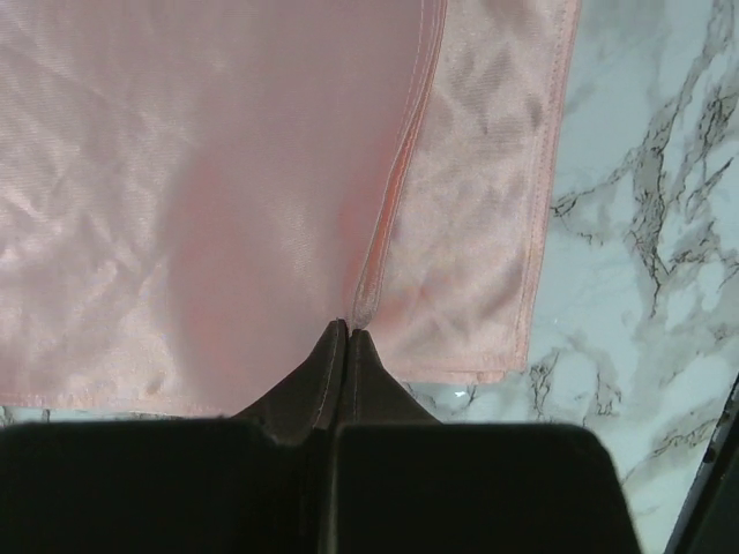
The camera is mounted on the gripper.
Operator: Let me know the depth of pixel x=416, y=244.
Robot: approximately 0.221m
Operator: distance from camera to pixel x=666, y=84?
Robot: approximately 0.203m
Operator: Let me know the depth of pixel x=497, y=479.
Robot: approximately 0.031m
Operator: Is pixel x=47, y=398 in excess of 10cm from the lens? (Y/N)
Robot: Y
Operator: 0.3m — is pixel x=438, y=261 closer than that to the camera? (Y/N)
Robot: Y
